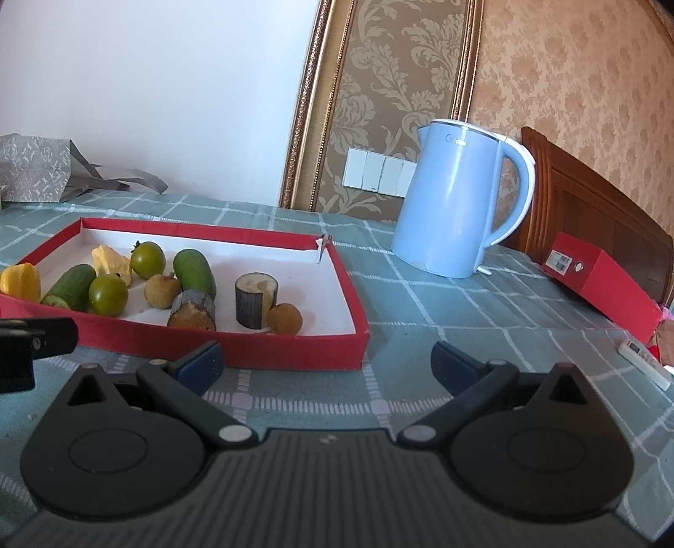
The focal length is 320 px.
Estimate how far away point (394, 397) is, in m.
0.208
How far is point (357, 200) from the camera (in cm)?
72.0
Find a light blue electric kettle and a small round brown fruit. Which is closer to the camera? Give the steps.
Light blue electric kettle: at (443, 235), depth ≈ 44.3 cm
Small round brown fruit: at (284, 318), depth ≈ 23.3 cm
Comparison: 23.3 < 44.3
Closer: small round brown fruit
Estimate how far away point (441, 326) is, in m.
0.311
